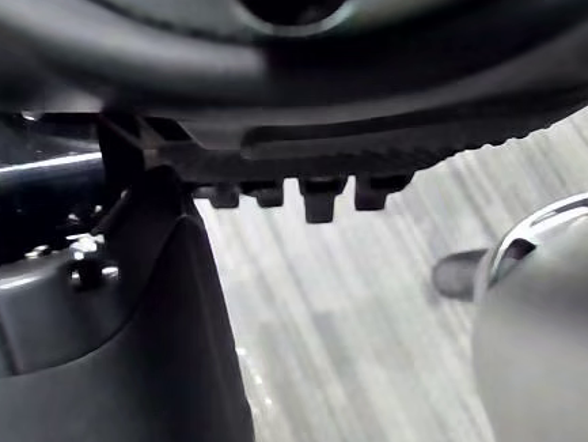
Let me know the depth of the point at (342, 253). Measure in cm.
I'd estimate 66.2 cm.
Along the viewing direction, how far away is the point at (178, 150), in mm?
Depth: 66 mm.
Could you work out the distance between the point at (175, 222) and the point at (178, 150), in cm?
Looks like 1.2 cm.
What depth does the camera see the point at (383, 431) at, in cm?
Roughly 65.9 cm.
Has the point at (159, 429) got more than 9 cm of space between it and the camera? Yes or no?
no
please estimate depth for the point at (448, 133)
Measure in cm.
Approximately 6.9 cm.
